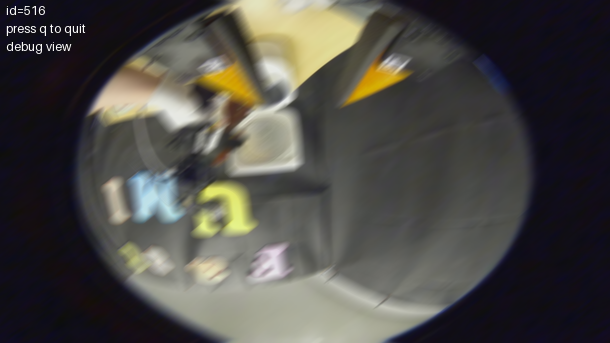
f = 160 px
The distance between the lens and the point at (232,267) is 0.780 m.
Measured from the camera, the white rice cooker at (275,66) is 0.316 m away.
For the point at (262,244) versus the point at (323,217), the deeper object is the point at (323,217).
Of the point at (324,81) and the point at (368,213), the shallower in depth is the point at (368,213).
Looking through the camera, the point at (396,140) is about 0.654 m away.
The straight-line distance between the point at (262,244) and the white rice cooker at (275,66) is 1.110 m.
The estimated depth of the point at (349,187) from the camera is 0.932 m.
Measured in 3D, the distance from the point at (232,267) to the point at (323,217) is 0.847 m.
